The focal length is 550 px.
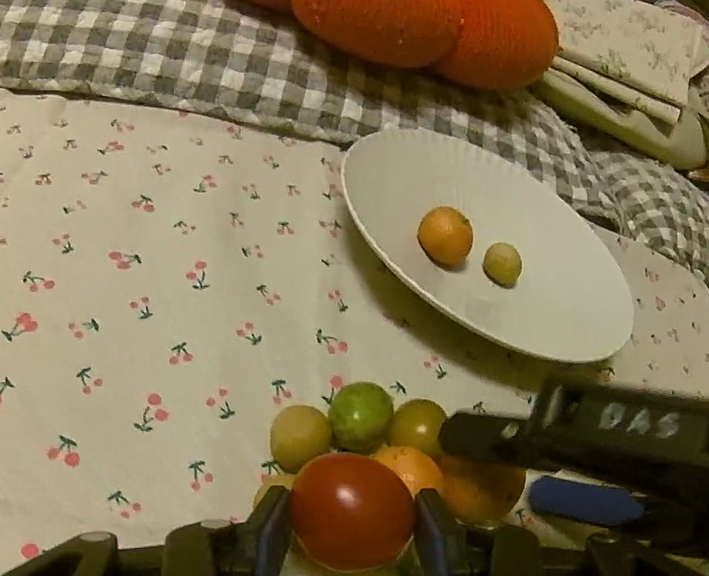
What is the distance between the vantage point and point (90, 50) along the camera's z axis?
344mm

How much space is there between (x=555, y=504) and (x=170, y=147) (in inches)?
12.36

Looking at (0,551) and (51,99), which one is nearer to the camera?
(0,551)

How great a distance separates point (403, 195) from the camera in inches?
14.27

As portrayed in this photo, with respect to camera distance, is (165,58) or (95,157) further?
(165,58)

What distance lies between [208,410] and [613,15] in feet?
2.40

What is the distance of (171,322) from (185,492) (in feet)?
0.28

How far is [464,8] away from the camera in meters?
0.39

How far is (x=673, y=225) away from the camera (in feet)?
1.67

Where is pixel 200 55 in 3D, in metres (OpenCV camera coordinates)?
(-0.111, -0.175, 0.372)

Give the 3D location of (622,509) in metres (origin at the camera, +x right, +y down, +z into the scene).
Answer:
(0.112, 0.088, 0.195)

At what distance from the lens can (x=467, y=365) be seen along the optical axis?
295 millimetres

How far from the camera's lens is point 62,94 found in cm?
34.9

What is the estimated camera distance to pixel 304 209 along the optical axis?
13.58 inches

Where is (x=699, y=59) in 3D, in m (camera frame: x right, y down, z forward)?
(0.463, -0.332, 0.599)

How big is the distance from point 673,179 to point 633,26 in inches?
9.00

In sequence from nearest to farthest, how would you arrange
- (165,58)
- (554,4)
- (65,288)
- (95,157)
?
(65,288)
(95,157)
(165,58)
(554,4)

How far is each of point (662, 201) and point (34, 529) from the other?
2.013 ft

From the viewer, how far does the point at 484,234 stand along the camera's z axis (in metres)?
0.39

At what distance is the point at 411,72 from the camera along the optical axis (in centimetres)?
45.1

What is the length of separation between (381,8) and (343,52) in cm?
6.8

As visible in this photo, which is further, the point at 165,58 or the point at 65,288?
the point at 165,58

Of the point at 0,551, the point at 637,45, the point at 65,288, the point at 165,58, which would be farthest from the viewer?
the point at 637,45
